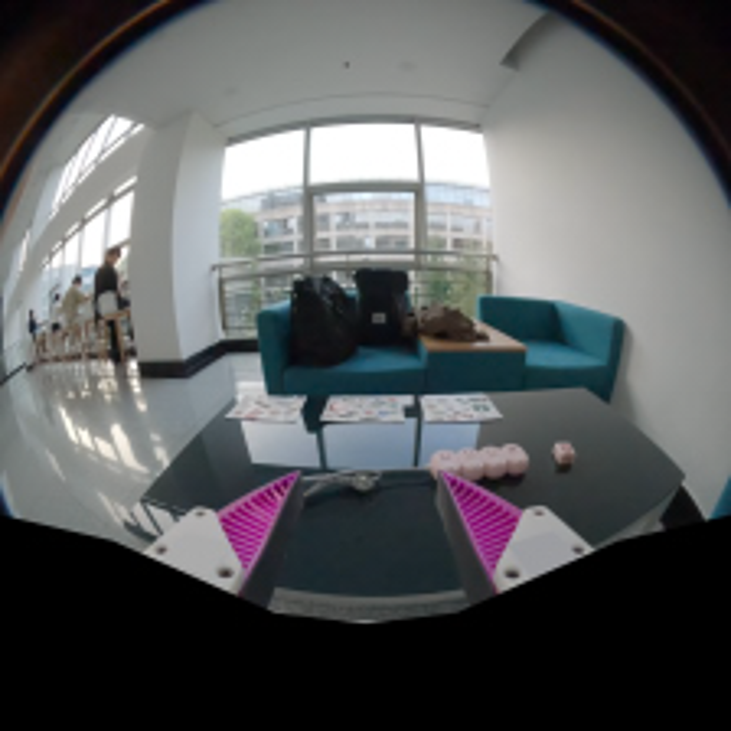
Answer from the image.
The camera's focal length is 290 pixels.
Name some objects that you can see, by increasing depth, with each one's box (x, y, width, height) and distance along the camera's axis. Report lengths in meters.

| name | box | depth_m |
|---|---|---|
| pink cube | [503, 444, 26, 32] | 0.454 |
| pink cube | [552, 441, 22, 26] | 0.460 |
| pink cube | [480, 447, 29, 33] | 0.466 |
| pink cube | [457, 447, 29, 33] | 0.466 |
| pink cube | [428, 450, 32, 30] | 0.481 |
| printed paper sheet | [320, 395, 85, 29] | 0.759 |
| printed paper sheet | [421, 395, 82, 26] | 0.760 |
| printed paper sheet | [225, 395, 82, 29] | 0.781 |
| teal sofa | [258, 300, 170, 95] | 1.165 |
| black backpack | [290, 277, 69, 89] | 1.177 |
| brown bag | [414, 303, 76, 40] | 1.203 |
| teal sofa | [476, 294, 147, 107] | 1.508 |
| black backpack | [356, 268, 52, 78] | 1.547 |

